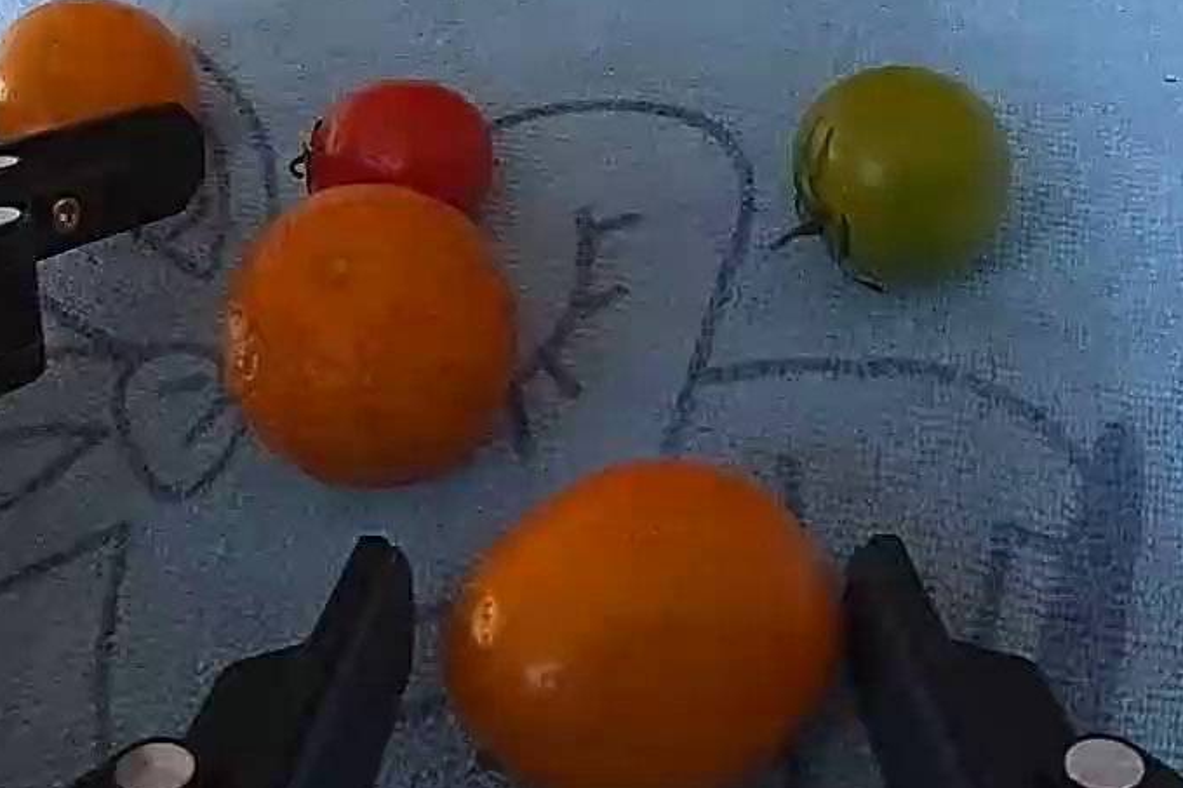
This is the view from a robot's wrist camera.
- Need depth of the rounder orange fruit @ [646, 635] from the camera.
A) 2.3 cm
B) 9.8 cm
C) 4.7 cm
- B
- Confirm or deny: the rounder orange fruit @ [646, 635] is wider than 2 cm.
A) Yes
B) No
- A
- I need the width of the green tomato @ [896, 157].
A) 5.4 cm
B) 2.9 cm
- B
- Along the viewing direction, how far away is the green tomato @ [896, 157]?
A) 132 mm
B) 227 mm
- A
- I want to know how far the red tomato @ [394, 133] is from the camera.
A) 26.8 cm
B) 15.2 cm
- B
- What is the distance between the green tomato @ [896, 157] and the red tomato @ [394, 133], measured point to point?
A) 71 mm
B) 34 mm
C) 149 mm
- A
